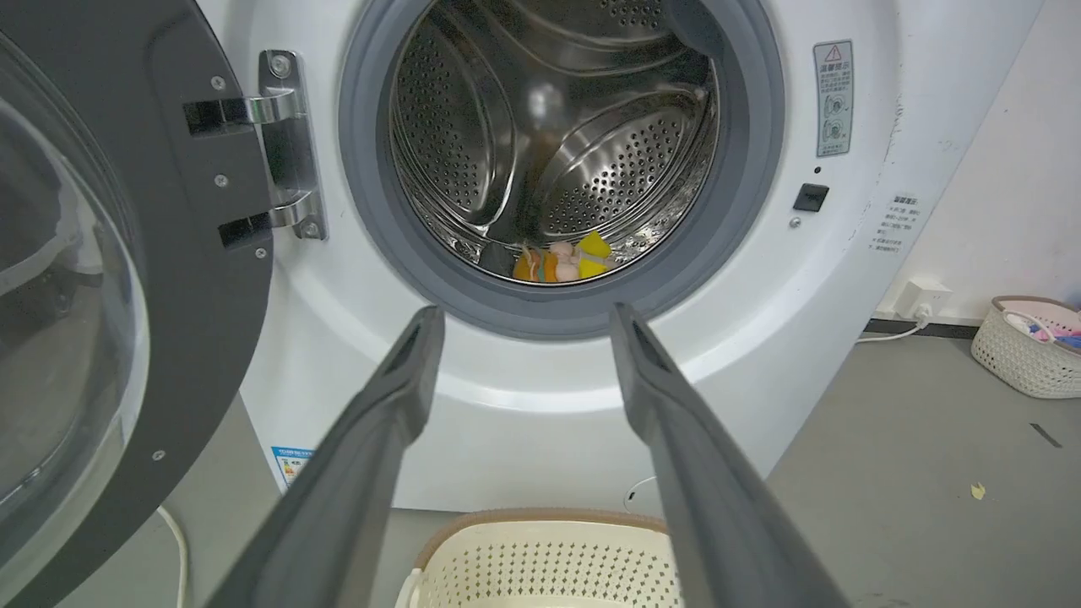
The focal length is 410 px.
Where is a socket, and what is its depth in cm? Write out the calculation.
Position in the image: (925, 292)
Edges: (910, 318), (933, 280)
Size in the image = √((933 - 910)² + (318 - 280)²) = 44 px
True size ≈ 10.7 cm
Distance from the camera = focal length × true size / size in the image = 410 × 10.7 / 44 = 99.7 cm
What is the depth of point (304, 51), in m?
0.282
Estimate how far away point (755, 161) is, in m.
0.315
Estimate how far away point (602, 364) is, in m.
0.427
